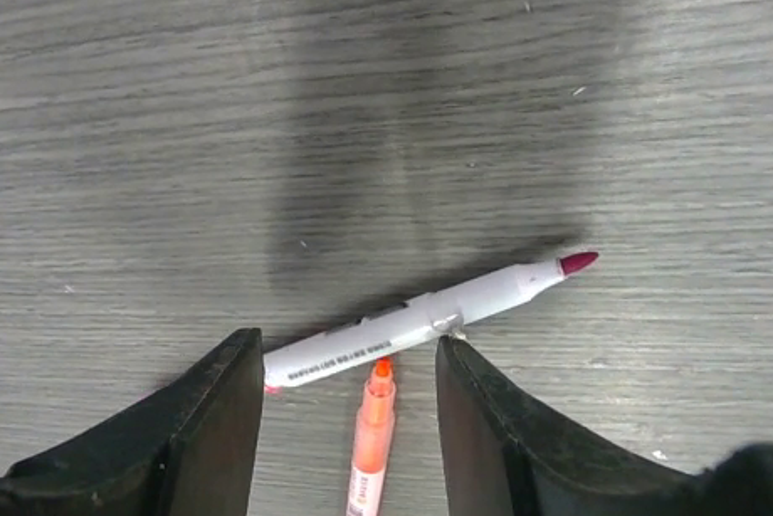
hand lateral shift for the white pen at (436, 315):
Right by 2 cm
viewer distance to the white pen at (436, 315):
14 cm
